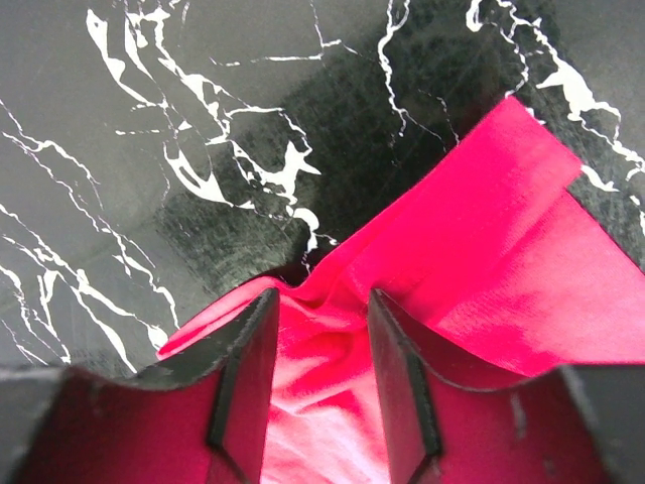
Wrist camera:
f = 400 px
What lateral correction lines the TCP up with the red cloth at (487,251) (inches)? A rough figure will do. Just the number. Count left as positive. -2
